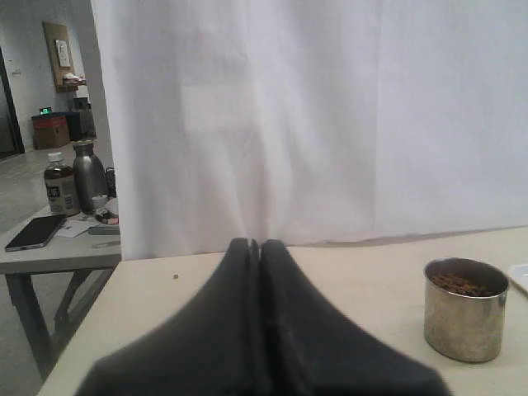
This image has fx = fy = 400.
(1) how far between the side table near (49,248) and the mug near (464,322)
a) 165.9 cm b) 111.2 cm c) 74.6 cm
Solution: c
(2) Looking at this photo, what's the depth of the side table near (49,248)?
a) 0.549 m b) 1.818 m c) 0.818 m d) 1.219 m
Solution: c
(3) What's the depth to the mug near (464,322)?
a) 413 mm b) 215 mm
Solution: a
